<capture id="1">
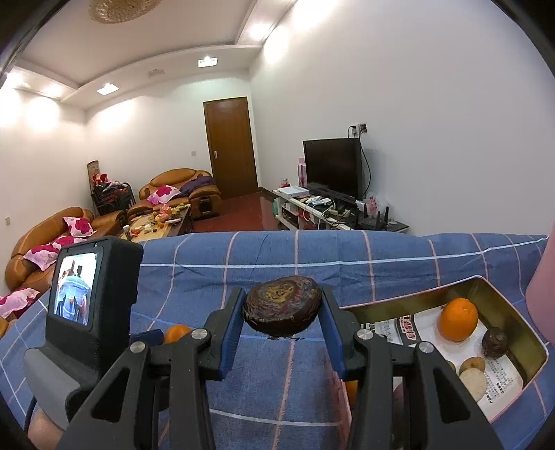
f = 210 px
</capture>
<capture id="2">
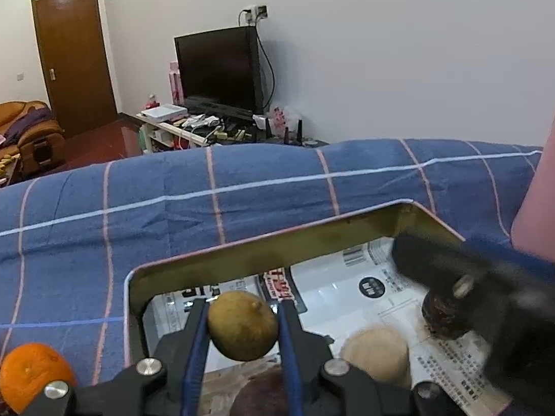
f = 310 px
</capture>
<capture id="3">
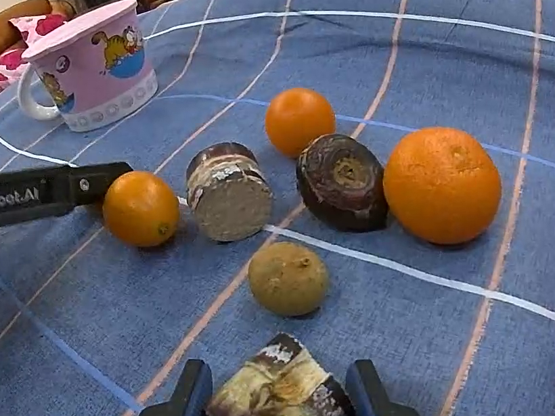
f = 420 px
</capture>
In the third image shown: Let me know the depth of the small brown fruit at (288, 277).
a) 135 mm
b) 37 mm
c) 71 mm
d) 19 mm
a)
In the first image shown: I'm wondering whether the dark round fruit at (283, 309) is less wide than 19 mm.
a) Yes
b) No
b)
